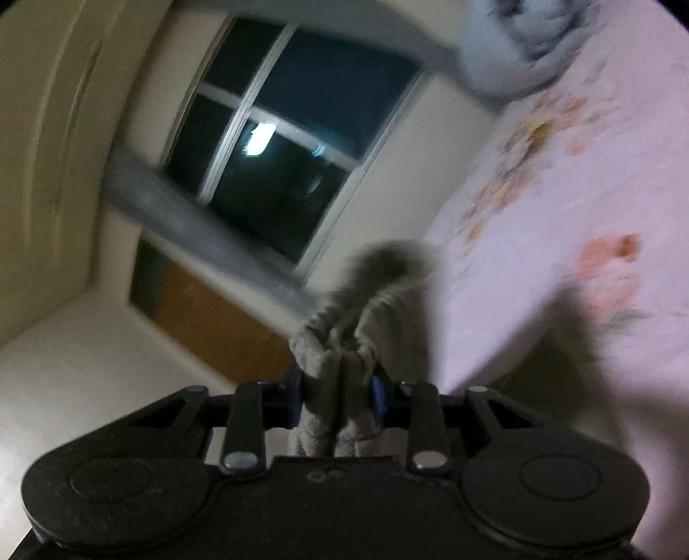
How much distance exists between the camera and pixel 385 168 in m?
1.71

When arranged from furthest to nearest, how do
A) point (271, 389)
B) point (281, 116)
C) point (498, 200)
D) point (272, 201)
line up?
point (272, 201) → point (281, 116) → point (498, 200) → point (271, 389)

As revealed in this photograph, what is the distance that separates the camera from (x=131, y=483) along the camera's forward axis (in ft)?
0.14

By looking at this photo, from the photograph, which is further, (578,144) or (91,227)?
(91,227)

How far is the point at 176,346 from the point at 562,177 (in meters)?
3.04

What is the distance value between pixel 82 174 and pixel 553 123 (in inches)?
116.25

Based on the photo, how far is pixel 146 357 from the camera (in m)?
2.44

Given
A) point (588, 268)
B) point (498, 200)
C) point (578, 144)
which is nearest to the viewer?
point (588, 268)

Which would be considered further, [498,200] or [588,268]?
[498,200]

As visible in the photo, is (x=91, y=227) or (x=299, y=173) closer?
(x=299, y=173)

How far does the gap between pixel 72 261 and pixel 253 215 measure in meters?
1.92

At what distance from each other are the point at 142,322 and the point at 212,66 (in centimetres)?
234.5

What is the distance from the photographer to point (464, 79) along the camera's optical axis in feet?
4.30

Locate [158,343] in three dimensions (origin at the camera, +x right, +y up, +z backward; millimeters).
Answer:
(-1674, -449, -2619)

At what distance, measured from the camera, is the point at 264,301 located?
223.7cm

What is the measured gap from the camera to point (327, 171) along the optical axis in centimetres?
186.1

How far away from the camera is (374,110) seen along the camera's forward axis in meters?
1.64

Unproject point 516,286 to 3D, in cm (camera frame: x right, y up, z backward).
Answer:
(23.4, 1.1, -37.4)

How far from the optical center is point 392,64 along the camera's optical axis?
148.8cm

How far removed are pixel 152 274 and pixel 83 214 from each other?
0.90 meters

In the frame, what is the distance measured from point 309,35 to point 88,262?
9.159ft

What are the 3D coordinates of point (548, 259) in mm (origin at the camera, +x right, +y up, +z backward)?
(254, 42, -326)

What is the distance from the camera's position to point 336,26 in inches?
52.62
